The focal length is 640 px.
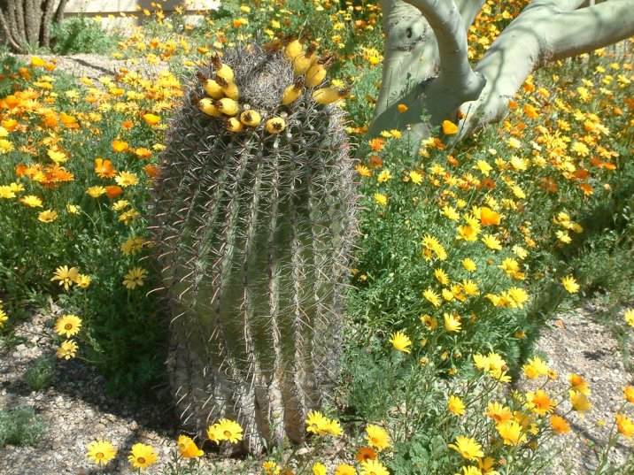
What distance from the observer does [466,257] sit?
345 centimetres

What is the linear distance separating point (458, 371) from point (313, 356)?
923 mm

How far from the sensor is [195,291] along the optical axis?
2.21 meters

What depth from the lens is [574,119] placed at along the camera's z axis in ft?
17.3

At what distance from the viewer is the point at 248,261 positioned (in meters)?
2.13

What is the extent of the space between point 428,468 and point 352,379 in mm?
510

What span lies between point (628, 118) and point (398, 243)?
320 cm

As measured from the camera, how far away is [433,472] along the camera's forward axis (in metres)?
2.42

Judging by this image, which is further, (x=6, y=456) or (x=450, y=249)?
(x=450, y=249)

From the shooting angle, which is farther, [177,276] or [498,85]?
[498,85]

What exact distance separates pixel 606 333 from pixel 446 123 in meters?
1.60

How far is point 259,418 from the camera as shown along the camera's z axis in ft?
8.23

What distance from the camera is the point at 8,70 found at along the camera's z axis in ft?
15.4

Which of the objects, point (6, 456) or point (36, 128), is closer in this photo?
point (6, 456)

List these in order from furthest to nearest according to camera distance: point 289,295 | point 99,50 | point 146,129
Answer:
point 99,50, point 146,129, point 289,295

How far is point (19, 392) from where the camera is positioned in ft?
8.88

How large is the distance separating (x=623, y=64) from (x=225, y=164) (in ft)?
20.8

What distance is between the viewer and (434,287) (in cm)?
321

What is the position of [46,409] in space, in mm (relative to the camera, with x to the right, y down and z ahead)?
(-1125, 714, 2643)

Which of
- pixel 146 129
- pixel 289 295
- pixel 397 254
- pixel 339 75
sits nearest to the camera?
pixel 289 295

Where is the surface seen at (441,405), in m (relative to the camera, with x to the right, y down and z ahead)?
(0.56, 0.76, 2.86)

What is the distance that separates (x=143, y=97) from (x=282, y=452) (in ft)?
8.22

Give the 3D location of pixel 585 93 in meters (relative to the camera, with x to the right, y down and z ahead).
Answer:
(2.17, -1.17, 5.13)
